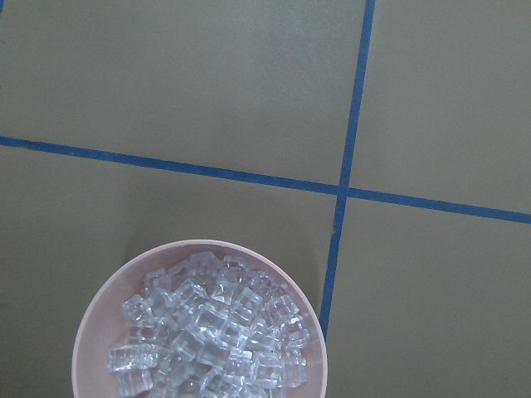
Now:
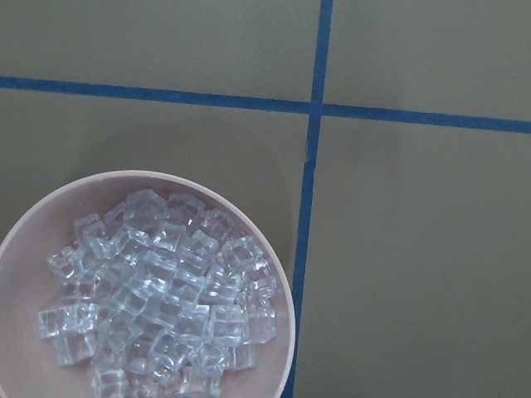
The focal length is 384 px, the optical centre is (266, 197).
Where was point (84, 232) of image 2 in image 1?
[154, 284]
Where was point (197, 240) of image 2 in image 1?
[244, 295]
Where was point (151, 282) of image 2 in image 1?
[206, 329]
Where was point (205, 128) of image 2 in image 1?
[251, 201]
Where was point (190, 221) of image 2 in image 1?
[240, 280]
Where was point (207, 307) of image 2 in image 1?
[249, 352]
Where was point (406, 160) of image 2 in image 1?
[415, 237]
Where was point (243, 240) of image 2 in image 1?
[282, 297]
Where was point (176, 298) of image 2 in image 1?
[225, 344]
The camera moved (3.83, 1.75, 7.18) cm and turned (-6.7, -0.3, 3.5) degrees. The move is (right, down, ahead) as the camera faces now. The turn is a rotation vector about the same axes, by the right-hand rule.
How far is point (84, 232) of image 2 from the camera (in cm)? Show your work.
Match in image 1: (154, 284)
Lens distortion: small
Corrected for the turn = (154, 284) rotated by (6.7, 0.3, -3.5) degrees = (162, 244)
Parallax in x = 162 - 84 = 78 px
Pixels from centre = 162 - 266 = -104 px
Depth = (focal length × move right - pixels from centre × move ahead) / parallax = (384 × 3.83 - (-104) × 7.18) / 78 = (1470.72 - (-746.72)) / 78 = 2217.44 / 78 = 28.4 cm
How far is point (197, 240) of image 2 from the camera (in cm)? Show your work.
Match in image 1: (244, 295)
Lens distortion: small
Corrected for the turn = (244, 295) rotated by (6.7, 0.3, -3.5) degrees = (251, 249)
Parallax in x = 251 - 197 = 54 px
Pixels from centre = 251 - 266 = -15 px
Depth = (focal length × move right - pixels from centre × move ahead) / parallax = (384 × 3.83 - (-15) × 7.18) / 54 = (1470.72 - (-107.7)) / 54 = 1578.42 / 54 = 29.2 cm
